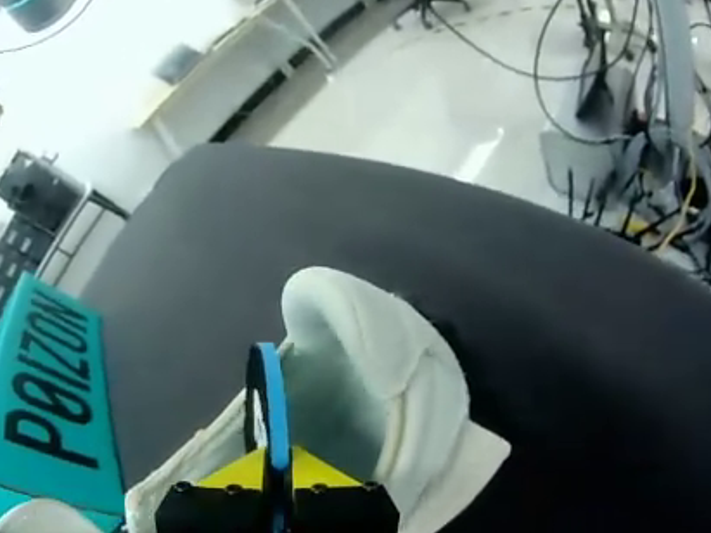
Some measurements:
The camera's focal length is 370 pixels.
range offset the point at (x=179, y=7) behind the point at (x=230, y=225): 5.8 feet.
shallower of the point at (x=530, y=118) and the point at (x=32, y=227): The point at (x=530, y=118).
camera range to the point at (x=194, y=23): 7.5 feet.
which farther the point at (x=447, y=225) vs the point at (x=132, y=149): The point at (x=132, y=149).
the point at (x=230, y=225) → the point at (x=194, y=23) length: 9.7 feet.
